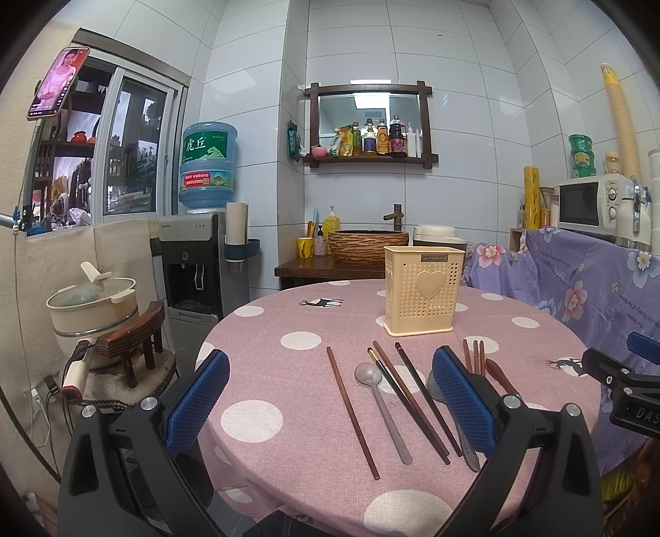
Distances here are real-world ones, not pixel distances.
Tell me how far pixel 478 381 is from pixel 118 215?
119.5 centimetres

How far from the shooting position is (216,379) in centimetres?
9.1

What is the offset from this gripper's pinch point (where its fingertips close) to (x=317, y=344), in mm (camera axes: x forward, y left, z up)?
(288, 22, -79)

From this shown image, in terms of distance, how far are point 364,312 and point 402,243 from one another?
0.615 m

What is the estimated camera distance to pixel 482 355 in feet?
1.125

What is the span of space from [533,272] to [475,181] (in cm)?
65.4

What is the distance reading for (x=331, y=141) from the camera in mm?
1374

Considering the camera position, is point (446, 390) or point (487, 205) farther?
point (487, 205)

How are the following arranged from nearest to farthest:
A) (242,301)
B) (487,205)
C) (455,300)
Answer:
1. (455,300)
2. (242,301)
3. (487,205)

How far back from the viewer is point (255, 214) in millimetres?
1127

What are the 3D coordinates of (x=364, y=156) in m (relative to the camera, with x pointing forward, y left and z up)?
(1.263, -0.181, 0.656)

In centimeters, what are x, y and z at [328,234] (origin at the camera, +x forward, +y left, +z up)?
(115.4, 0.9, 19.5)

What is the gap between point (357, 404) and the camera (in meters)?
0.268

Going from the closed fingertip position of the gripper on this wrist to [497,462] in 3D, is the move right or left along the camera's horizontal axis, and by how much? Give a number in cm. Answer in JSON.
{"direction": "right", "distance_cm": 4.2}

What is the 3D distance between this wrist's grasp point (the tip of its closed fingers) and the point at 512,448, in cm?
10.1

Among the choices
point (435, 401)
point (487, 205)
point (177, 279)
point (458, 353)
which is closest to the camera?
point (435, 401)

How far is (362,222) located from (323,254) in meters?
0.301

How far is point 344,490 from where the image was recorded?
0.153m

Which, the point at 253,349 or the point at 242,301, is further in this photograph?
the point at 242,301

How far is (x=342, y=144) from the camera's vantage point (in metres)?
1.277

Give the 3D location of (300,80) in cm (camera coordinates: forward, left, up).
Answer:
(119.3, 18.7, 119.8)

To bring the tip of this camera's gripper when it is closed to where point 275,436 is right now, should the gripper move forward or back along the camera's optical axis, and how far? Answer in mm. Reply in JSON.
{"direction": "forward", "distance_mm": 84}

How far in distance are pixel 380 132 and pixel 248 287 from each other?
108.9cm

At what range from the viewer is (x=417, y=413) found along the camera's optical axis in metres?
0.241

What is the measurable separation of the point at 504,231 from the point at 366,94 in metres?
1.192

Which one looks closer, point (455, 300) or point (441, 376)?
point (441, 376)

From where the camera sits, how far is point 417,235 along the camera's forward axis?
97.5 cm
